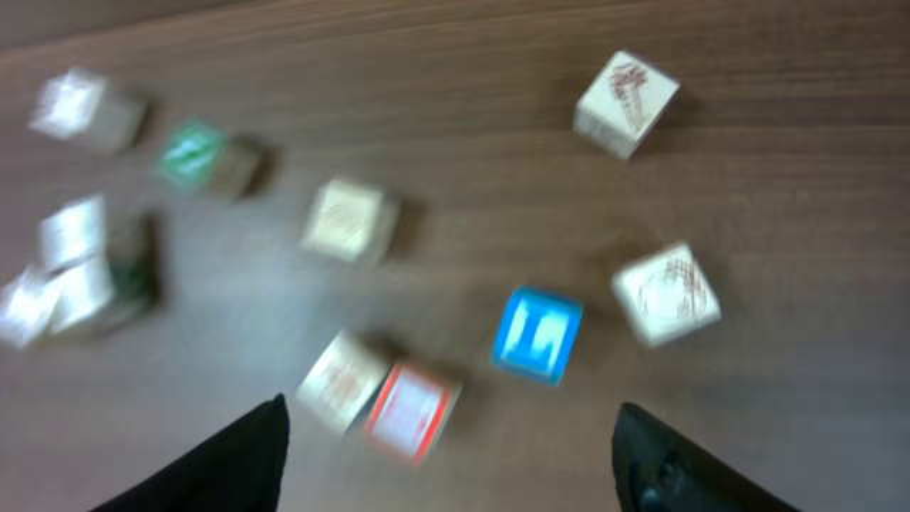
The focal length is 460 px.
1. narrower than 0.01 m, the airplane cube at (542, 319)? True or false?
False.
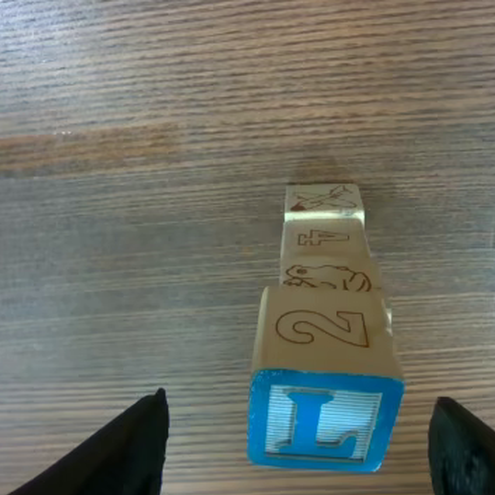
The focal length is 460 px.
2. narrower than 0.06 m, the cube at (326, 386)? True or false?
True.
